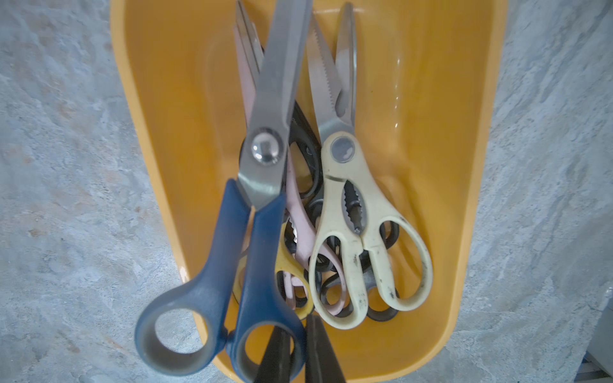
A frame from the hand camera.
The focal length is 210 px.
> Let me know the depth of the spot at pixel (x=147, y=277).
201 mm
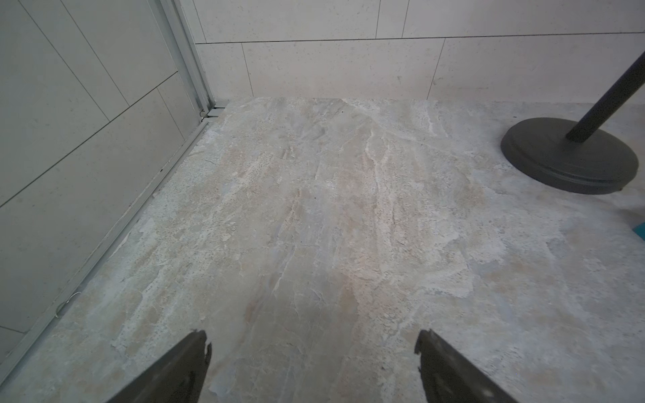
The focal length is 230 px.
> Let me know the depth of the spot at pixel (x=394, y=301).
167 mm
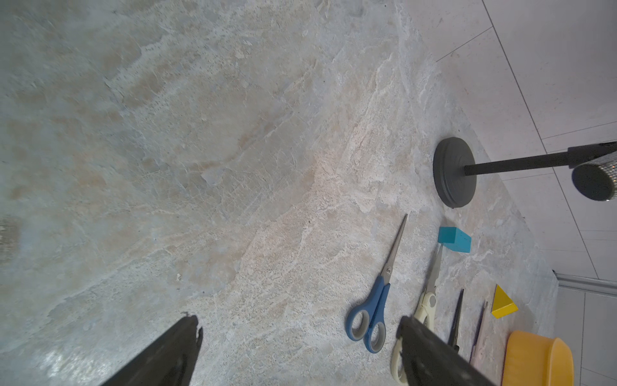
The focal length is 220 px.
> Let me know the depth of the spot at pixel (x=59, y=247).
135 mm
